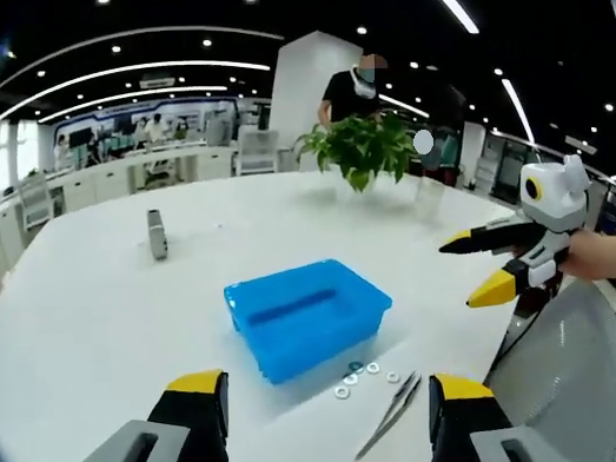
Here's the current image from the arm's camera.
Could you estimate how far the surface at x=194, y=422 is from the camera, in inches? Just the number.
2.3
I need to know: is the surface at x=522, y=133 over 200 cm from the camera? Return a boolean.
true
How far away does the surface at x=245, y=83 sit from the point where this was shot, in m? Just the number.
4.464
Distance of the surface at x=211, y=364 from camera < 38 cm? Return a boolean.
true
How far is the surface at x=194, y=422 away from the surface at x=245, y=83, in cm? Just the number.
559.7
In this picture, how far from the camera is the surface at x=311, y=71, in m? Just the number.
2.674
